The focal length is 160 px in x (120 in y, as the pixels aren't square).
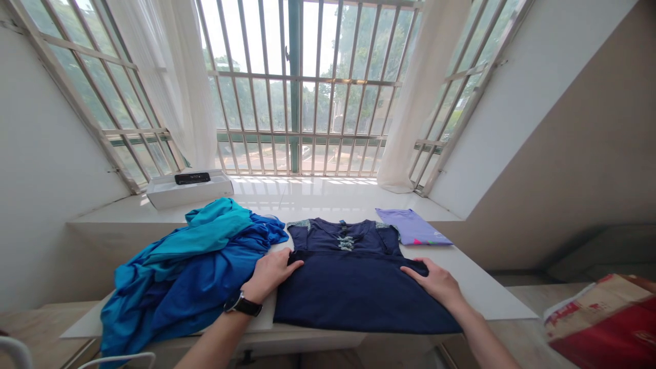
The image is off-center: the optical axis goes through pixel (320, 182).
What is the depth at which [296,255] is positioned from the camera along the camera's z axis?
0.45m

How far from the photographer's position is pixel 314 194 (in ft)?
4.78

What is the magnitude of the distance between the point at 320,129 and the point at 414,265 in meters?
1.09

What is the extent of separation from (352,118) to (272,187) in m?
0.98

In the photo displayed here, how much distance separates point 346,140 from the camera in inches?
47.13

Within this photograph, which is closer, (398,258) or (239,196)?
(398,258)

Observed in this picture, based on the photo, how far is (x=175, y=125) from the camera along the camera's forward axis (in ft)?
3.42

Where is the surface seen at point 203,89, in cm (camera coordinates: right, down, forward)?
(-65.4, -69.6, 89.0)

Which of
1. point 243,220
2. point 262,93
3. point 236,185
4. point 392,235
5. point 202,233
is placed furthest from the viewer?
point 236,185

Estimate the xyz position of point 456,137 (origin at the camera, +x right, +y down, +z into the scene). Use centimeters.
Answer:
(70.5, -31.5, 81.4)

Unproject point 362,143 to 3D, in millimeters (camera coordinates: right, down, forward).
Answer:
(324, -407, 1208)

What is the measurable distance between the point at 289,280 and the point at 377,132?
1228 millimetres

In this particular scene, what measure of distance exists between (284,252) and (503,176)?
36.57 inches

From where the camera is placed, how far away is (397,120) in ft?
3.38

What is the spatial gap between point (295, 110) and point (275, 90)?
17.7cm

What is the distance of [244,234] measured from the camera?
443mm

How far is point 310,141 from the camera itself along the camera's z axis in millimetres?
1178

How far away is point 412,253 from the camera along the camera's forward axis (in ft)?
1.57

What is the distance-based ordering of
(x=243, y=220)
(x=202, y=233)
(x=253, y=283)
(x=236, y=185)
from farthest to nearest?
1. (x=236, y=185)
2. (x=243, y=220)
3. (x=202, y=233)
4. (x=253, y=283)

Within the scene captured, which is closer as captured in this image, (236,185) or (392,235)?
(392,235)

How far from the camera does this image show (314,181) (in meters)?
1.35

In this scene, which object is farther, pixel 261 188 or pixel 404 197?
pixel 261 188

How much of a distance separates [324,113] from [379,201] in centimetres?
92.9
